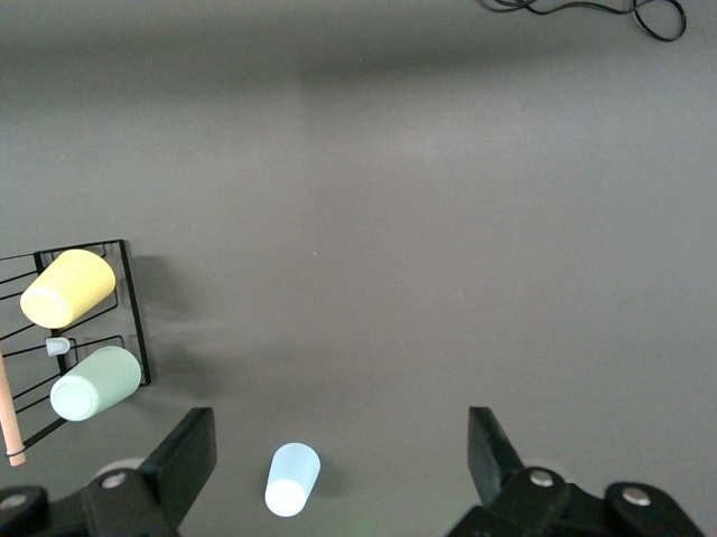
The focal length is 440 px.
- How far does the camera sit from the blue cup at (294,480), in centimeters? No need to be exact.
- 60cm
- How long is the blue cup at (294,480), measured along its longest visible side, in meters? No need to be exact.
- 0.11m
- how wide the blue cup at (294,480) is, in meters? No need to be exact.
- 0.07m
